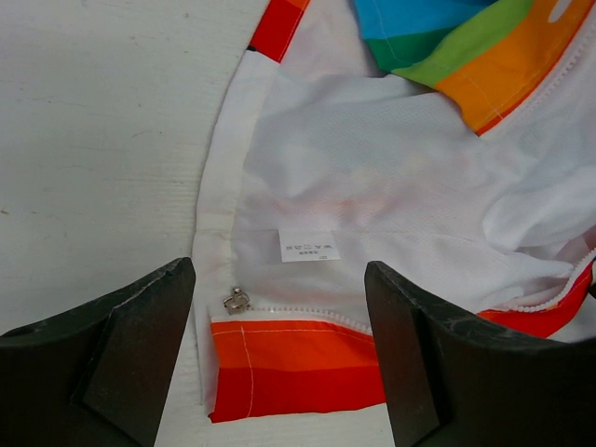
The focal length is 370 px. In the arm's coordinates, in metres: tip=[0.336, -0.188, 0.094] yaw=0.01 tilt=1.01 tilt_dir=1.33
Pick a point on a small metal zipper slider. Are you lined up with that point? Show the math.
Small metal zipper slider: pixel (237, 300)
Going straight down, the gripper lands at: (235, 264)
Offset right in the image ≈ 0.001 m
Offset up in the image ≈ -0.021 m
Image right, in the arm's axes = (cos(yaw), sin(yaw)) = (cos(0.01), sin(0.01)) = (1.000, 0.010)
Image up, in the arm's axes = (-sin(yaw), cos(yaw)) = (-0.010, 1.000)
Move = offset right × image right + offset up × image up = 0.001 × (1.000, 0.010) + (-0.021) × (-0.010, 1.000) = (0.001, -0.021) m
Target = tip + move = (0.336, -0.188) + (0.001, -0.021) = (0.337, -0.209) m
Length of the move = √(0.001² + (-0.021)²) = 0.021 m
Lined up (within 0.02 m)? 0.021 ≥ 0.02, so no
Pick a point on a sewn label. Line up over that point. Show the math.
Sewn label: pixel (308, 246)
Going straight down, the gripper lands at: (235, 264)
Offset right in the image ≈ 0.047 m
Offset up in the image ≈ 0.012 m
Image right, in the arm's axes = (cos(yaw), sin(yaw)) = (cos(0.01), sin(0.01)) = (1.000, 0.010)
Image up, in the arm's axes = (-sin(yaw), cos(yaw)) = (-0.010, 1.000)
Move = offset right × image right + offset up × image up = 0.047 × (1.000, 0.010) + 0.012 × (-0.010, 1.000) = (0.047, 0.012) m
Target = tip + move = (0.336, -0.188) + (0.047, 0.012) = (0.383, -0.176) m
Length of the move = √(0.047² + 0.012²) = 0.049 m
Lined up to begin with (within 0.02 m)? 0.049 ≥ 0.02, so no
